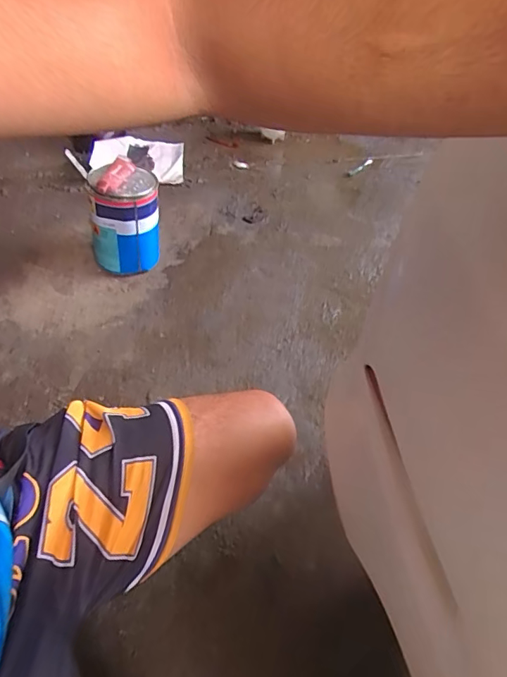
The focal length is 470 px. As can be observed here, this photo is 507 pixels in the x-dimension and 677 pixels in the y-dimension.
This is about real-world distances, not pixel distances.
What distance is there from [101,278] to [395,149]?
119.2 cm

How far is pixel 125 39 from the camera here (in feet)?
0.65

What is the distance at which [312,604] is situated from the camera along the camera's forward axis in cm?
67.7

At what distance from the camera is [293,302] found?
1173mm

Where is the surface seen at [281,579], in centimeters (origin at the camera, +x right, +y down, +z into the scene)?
(4.2, 36.2, 70.6)

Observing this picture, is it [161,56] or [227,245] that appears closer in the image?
[161,56]

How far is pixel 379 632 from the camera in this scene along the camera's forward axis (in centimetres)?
64.7

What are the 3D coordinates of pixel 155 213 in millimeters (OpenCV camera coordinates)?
(-231, -294, 1103)

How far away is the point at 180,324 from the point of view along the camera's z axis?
3.471 feet

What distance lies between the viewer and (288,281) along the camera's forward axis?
4.039 feet

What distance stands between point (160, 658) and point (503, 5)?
760mm

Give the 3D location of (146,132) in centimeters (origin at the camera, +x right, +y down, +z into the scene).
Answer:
(-36.9, -71.2, 161.8)

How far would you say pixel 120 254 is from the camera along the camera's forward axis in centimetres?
110.7

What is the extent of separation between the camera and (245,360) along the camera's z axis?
1.02 meters

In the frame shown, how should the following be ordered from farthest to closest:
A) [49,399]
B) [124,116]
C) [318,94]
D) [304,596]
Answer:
[49,399], [304,596], [124,116], [318,94]

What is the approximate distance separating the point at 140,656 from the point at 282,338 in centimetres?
64.9

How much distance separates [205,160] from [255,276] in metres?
0.57

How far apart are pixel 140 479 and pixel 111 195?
70.8cm

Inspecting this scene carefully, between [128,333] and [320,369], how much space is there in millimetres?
429

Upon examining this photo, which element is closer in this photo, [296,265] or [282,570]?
[282,570]

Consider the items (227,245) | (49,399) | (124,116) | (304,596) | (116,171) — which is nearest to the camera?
(124,116)

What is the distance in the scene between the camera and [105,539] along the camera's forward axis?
0.46 m

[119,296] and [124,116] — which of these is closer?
[124,116]
